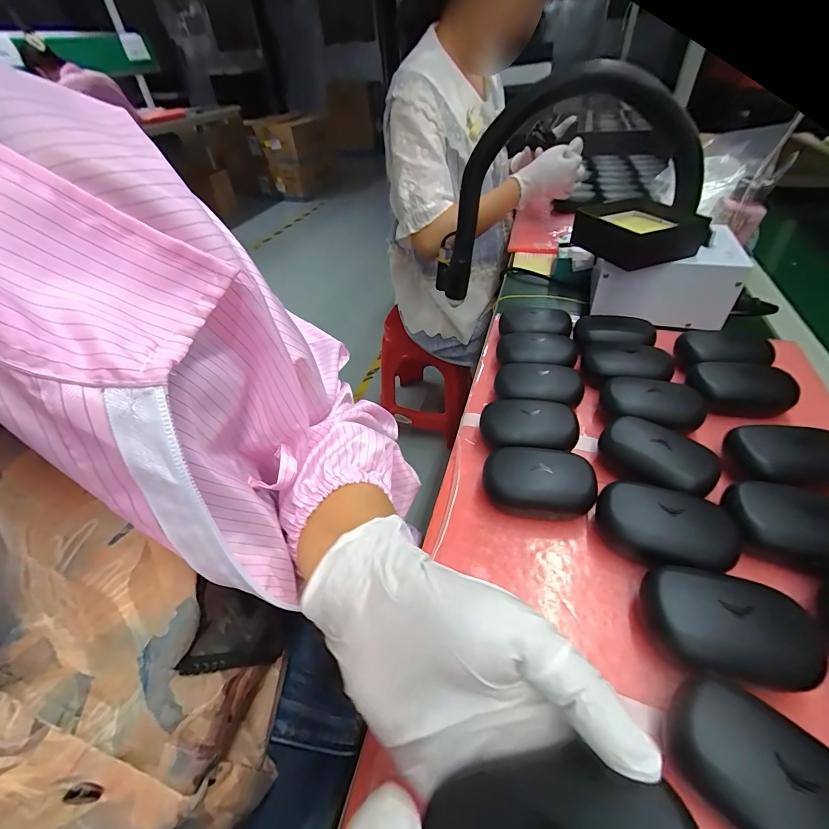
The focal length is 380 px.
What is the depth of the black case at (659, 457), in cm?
31.8
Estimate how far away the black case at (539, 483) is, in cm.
31.1
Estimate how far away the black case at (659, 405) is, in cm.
35.9
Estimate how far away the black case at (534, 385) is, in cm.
39.1
